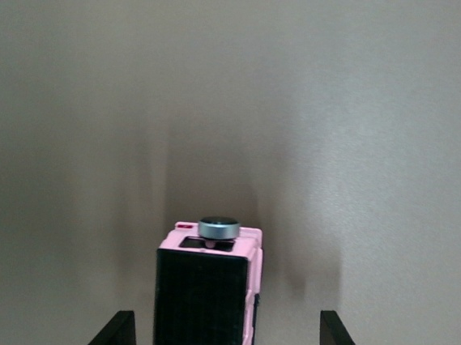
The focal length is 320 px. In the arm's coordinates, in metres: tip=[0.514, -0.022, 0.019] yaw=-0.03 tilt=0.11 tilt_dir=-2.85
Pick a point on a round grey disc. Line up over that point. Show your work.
Round grey disc: pixel (218, 228)
Spot straight below the gripper: (228, 316)
Offset right in the picture ≈ -0.001 m
Offset up in the picture ≈ 0.050 m
Picture right, in the arm's axes = (cos(yaw), sin(yaw)) = (cos(-0.03), sin(-0.03)) = (1.000, -0.030)
Picture up, in the arm's axes = (-sin(yaw), cos(yaw)) = (0.030, 1.000)
Move = offset right × picture right + offset up × picture up = -0.001 × (1.000, -0.030) + 0.050 × (0.030, 1.000) = (0.001, 0.050) m
Target = tip + move = (0.514, -0.022) + (0.001, 0.050) = (0.515, 0.028) m
Distance to move = √(0.001² + 0.050²) = 0.050 m
Lined up already (within 0.02 m)? 0.050 ≥ 0.02, so no
